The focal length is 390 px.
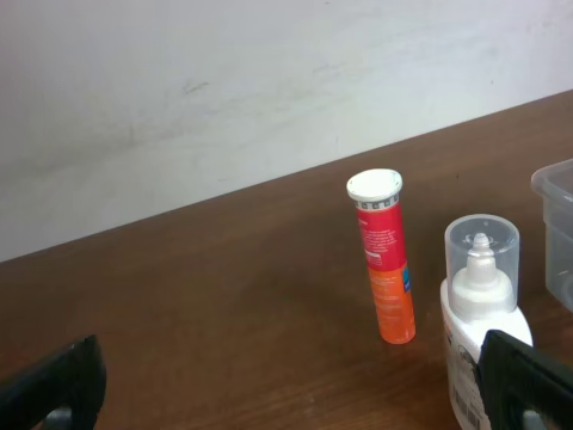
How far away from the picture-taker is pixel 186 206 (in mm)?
638

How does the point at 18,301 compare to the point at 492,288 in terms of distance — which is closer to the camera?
the point at 492,288

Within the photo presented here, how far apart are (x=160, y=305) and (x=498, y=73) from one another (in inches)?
23.86

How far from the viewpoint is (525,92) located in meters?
0.63

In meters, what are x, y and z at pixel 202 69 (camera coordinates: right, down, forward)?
(-0.118, -0.204, 0.547)

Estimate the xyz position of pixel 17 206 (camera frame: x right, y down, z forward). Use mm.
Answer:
(-410, -14, 594)

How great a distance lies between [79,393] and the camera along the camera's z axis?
85 millimetres

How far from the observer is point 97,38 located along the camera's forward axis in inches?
20.18

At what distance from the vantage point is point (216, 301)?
0.41 m

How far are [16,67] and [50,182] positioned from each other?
0.16 m

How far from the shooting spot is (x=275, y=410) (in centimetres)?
28.0

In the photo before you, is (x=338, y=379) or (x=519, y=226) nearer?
(x=338, y=379)

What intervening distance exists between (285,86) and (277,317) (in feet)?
1.17

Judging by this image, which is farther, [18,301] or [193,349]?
[18,301]

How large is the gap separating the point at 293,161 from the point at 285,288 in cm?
28.3

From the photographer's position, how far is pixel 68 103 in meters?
0.54

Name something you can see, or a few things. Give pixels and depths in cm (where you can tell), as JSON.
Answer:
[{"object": "clear cap", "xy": [482, 312]}, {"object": "white cap", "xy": [375, 185], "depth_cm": 24.0}]

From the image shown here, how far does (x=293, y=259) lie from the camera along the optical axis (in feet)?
1.42
